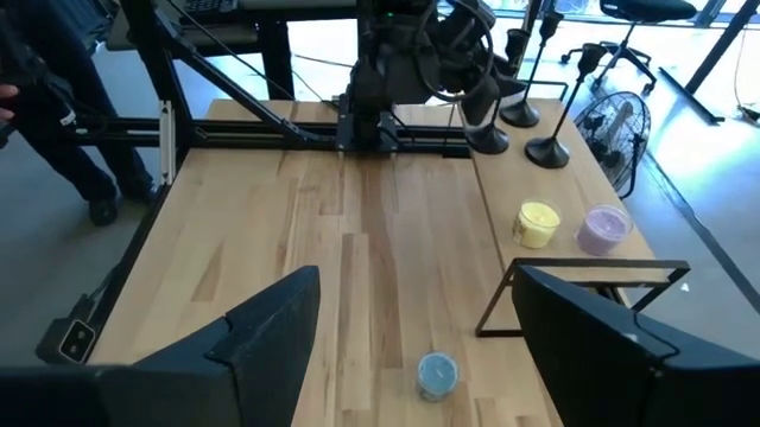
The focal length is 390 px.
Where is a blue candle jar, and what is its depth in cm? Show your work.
Position in the image: (436, 368)
Edges: (418, 377), (457, 377)
Size in the image = 457 − 418 = 39 px
True size ≈ 4.8 cm
Depth = focal length × true size / size in the image = 390 × 4.8 / 39 = 48.0 cm
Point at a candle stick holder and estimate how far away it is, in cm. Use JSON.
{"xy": [548, 154], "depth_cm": 58.3}
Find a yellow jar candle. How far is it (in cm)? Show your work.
Position in the image: (537, 221)
Edges: (524, 246), (547, 201)
Size in the image = √((547 − 524)² + (246 − 201)²) = 51 px
True size ≈ 6.4 cm
Depth = focal length × true size / size in the image = 390 × 6.4 / 51 = 48.9 cm
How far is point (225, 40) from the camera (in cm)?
99.8
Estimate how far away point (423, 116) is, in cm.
90.1
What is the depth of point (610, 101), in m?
1.65
